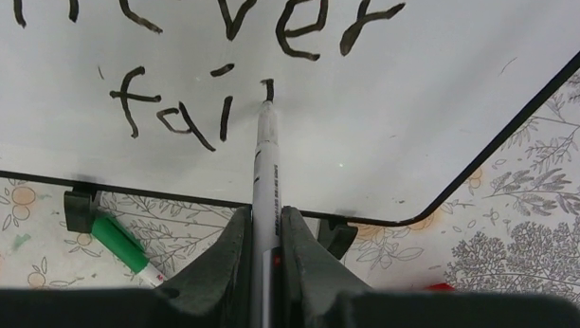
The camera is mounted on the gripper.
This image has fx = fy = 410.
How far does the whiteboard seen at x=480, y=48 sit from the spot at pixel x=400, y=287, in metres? 0.185 metres
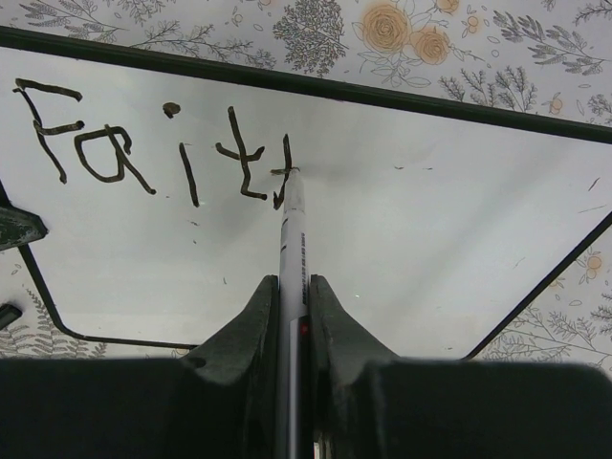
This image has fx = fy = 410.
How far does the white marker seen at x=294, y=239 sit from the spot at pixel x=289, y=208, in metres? 0.019 metres
